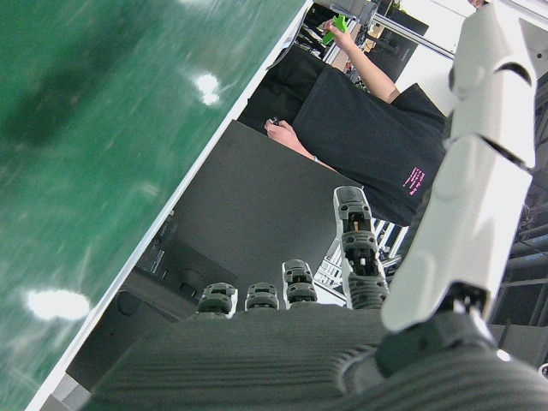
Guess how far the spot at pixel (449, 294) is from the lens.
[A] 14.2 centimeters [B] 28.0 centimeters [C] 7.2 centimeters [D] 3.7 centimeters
C
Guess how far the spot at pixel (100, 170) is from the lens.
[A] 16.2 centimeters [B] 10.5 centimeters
A
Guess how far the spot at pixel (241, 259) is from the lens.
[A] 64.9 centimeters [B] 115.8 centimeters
A
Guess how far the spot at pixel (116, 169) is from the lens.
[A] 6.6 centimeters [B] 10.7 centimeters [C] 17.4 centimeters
C
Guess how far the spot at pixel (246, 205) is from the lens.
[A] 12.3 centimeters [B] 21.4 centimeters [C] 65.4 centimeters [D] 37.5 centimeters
C
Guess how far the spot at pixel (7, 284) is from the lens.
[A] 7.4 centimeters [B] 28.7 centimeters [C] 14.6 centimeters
C
